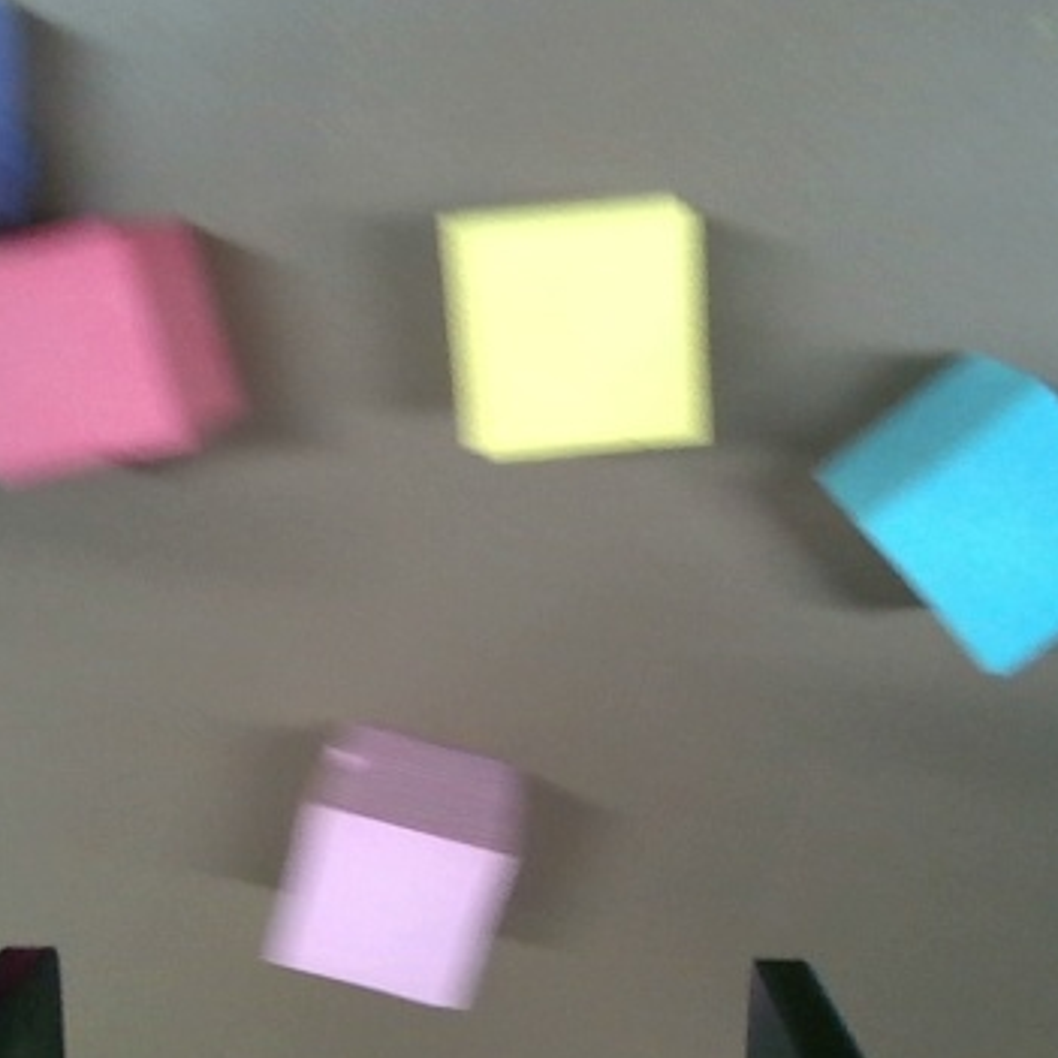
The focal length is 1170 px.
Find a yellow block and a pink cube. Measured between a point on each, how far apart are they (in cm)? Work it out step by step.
Yellow block: pixel (574, 299), depth ≈ 29.7 cm
Pink cube: pixel (79, 354), depth ≈ 31.5 cm
Gap in the image plane ≈ 13.2 cm
Depth gap = 31.5 − 29.7 = 1.8 cm
Distance = √(gap in the image plane² + depth gap²) = √(13.2² + 1.8²) = 13.3 cm
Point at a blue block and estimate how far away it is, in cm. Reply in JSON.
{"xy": [990, 495], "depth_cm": 30.5}
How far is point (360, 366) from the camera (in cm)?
37.1
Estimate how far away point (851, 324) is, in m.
0.356
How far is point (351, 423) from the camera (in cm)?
37.7
